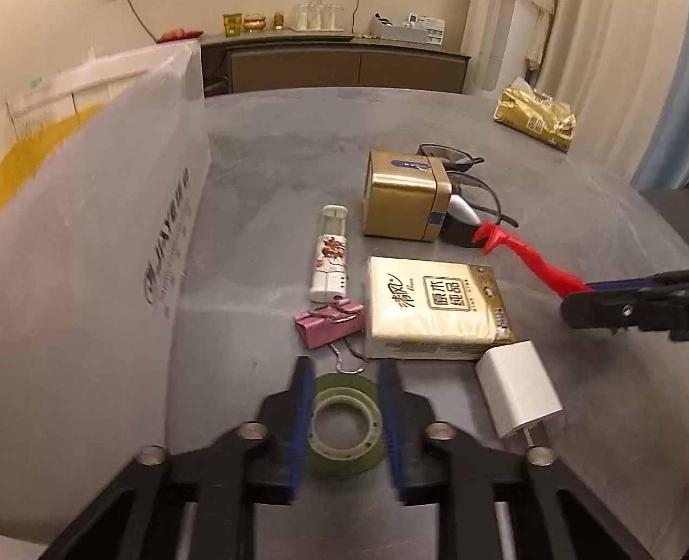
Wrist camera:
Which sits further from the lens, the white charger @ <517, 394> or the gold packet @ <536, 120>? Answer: gold packet
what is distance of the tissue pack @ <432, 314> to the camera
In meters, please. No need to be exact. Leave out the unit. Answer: 0.16
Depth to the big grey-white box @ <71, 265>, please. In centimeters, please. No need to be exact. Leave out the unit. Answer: 7
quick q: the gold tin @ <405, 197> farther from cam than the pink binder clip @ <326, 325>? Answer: Yes.
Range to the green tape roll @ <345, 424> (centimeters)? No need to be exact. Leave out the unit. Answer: 14
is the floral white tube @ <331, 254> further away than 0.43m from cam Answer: No.
